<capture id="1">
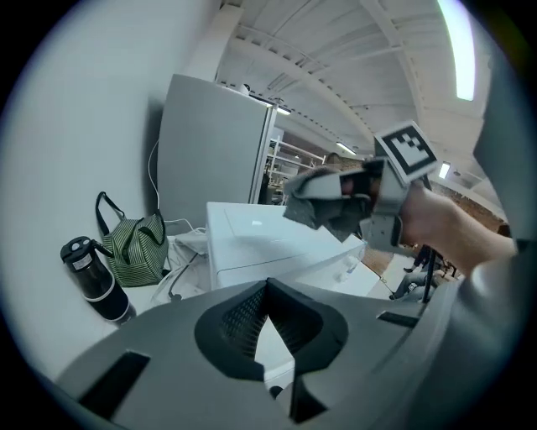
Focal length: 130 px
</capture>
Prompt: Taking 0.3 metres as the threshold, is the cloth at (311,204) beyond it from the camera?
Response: No.

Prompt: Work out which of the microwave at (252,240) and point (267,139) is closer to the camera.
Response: microwave at (252,240)

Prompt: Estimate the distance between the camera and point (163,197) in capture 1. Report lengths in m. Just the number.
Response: 0.505

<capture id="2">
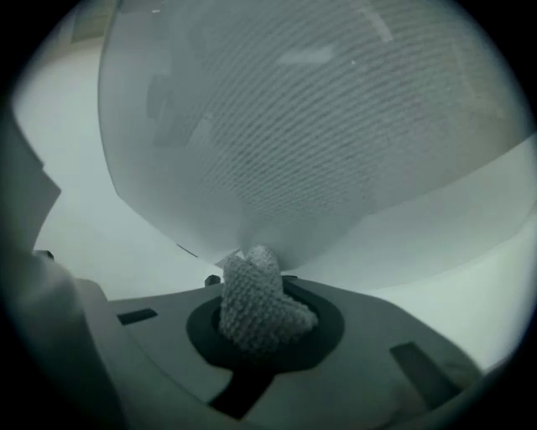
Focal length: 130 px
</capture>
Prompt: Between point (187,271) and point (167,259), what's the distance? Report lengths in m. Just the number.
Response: 0.083

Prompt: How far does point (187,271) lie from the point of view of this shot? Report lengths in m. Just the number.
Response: 0.395

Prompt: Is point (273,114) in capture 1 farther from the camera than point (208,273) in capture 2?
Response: Yes.

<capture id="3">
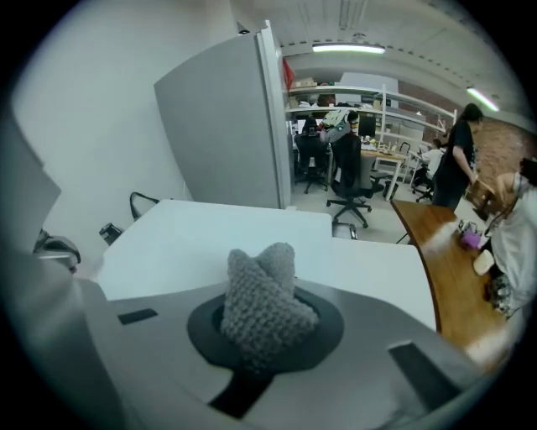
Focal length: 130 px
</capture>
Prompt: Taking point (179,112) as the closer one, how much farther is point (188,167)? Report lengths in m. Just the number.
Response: 0.176

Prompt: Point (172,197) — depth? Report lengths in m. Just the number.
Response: 0.645

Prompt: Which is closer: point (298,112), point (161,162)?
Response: point (161,162)

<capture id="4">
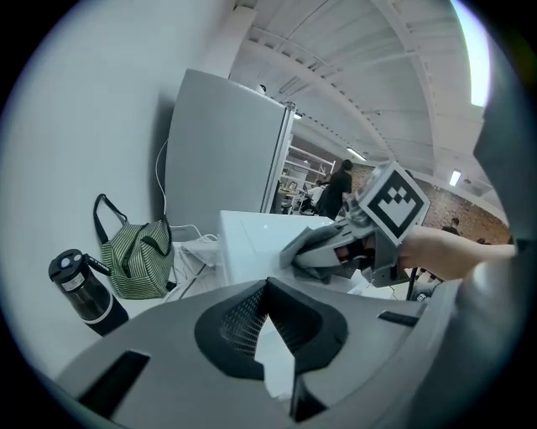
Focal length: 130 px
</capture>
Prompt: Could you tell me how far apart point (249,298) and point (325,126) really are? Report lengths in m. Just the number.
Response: 4.098

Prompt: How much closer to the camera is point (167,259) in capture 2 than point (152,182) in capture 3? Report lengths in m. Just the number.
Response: 0.162

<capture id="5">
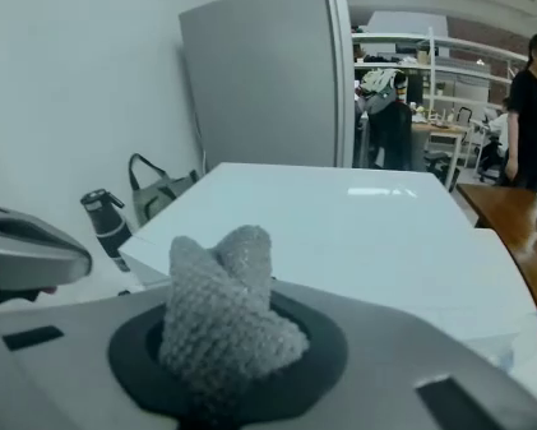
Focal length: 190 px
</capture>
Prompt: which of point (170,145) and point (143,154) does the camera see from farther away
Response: point (170,145)

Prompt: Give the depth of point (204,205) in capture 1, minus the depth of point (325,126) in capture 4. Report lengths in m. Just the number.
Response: -2.367

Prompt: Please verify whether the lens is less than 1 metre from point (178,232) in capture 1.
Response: Yes.

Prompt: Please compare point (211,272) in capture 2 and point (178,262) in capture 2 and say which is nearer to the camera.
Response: point (178,262) in capture 2

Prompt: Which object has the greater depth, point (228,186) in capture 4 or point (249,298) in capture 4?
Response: point (228,186) in capture 4

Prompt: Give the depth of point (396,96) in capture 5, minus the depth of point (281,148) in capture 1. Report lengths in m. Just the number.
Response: -2.438

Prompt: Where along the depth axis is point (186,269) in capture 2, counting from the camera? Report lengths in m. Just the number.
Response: 0.396

